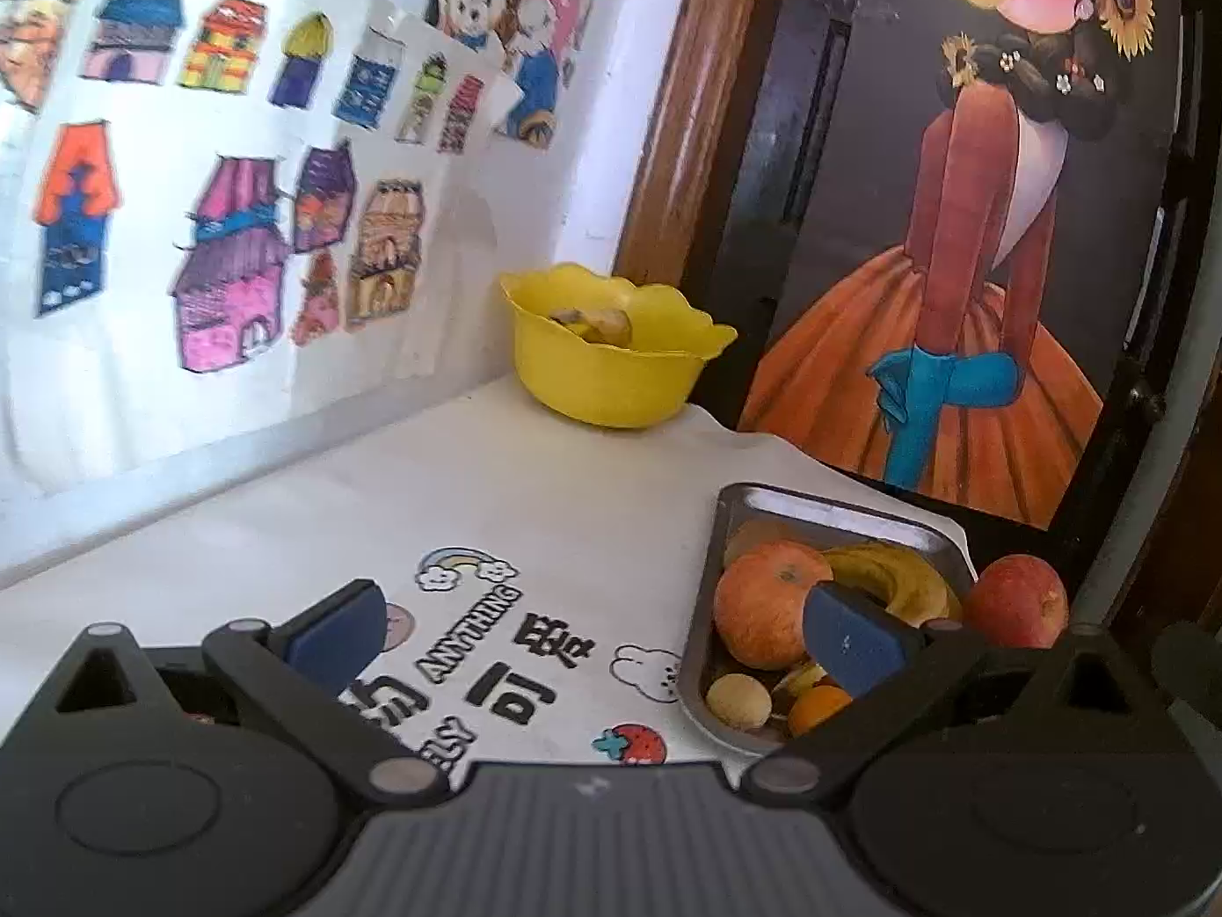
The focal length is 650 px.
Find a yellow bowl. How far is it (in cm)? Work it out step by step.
Location: (609, 381)
Edges: (511, 328), (701, 373)
Span in pixels = √((701 - 511)² + (373 - 328)²) = 195 px
Actual span ≈ 17.4 cm
Distance from the camera = focal length × actual span / span in pixels = 650 × 17.4 / 195 = 58.0 cm
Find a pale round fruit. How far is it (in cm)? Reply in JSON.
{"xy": [738, 700], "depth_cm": 27.0}
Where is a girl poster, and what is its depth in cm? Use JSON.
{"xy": [985, 214], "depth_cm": 80.7}
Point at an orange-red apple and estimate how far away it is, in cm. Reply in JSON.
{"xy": [767, 600], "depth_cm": 30.7}
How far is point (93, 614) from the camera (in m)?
0.216
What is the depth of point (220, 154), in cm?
26.1
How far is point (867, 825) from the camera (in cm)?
4.8
